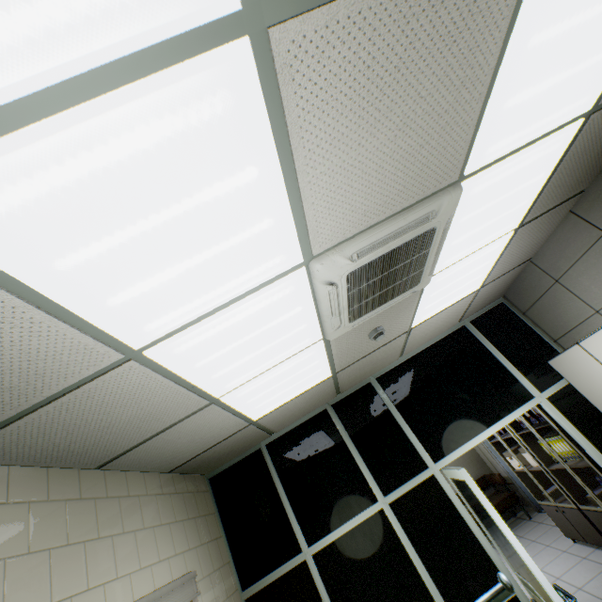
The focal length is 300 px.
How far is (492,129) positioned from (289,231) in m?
1.18

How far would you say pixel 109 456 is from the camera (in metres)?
2.18

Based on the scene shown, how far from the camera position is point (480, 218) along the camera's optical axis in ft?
7.24

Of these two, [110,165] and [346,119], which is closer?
[110,165]

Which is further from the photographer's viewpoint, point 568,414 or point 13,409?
point 568,414

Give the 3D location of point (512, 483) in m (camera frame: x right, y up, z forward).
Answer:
(4.96, -4.28, 7.07)

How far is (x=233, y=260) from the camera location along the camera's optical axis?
1.34m

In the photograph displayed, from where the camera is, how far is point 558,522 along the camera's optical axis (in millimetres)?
4910

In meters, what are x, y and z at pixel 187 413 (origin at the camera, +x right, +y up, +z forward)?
(-0.85, -0.85, 2.27)

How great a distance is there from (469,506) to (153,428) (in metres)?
3.37

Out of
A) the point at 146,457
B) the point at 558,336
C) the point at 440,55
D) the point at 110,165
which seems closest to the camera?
the point at 110,165

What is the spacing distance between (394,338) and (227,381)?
2032mm

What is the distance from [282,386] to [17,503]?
183cm

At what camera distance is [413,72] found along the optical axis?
3.57 ft

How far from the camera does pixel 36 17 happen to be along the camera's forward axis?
1.98ft

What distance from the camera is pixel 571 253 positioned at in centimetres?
321

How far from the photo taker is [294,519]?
3.46 metres

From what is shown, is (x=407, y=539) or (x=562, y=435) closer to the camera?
(x=407, y=539)

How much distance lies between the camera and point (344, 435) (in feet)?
12.6

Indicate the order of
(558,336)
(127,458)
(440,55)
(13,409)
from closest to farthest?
(440,55), (13,409), (127,458), (558,336)

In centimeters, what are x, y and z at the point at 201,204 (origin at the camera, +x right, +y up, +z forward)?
(-35, 34, 107)

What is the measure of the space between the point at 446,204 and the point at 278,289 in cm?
108

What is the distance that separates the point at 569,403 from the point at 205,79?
4.86 metres
